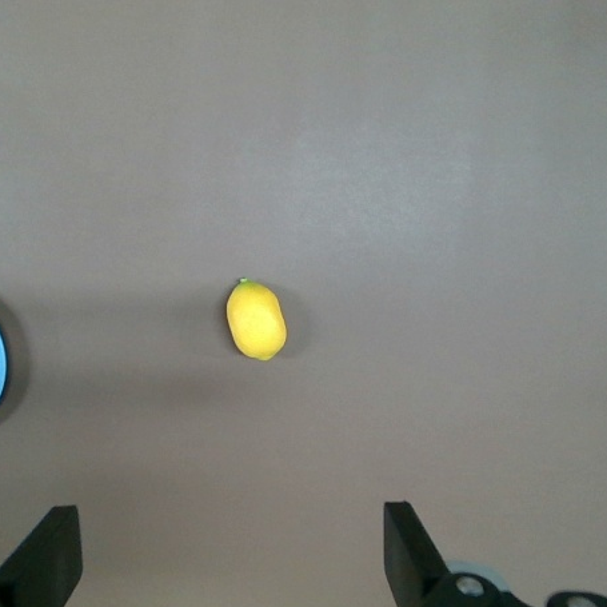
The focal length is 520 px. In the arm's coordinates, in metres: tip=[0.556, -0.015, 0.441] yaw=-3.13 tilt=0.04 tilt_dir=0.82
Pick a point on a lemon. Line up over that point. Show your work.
Lemon: at (256, 323)
Spot straight below the gripper: (263, 325)
Offset right in the picture ~ -0.006 m
Offset up in the picture ~ 0.003 m
Picture right, in the arm's axes = (cos(yaw), sin(yaw)) = (cos(-3.13), sin(-3.13)) = (-1.000, -0.012)
Picture up, in the arm's axes = (-sin(yaw), cos(yaw)) = (0.012, -1.000)
Move = offset right * picture right + offset up * picture up = -0.006 * (-1.000, -0.012) + 0.003 * (0.012, -1.000) = (0.006, -0.003) m
Goal = tip + move = (0.556, -0.015) + (0.006, -0.003) = (0.562, -0.018) m
Distance to move = sqrt(0.006**2 + (-0.003)**2) = 0.007 m
Lined up to begin with (within 0.02 m)? 0.007 < 0.02, so yes
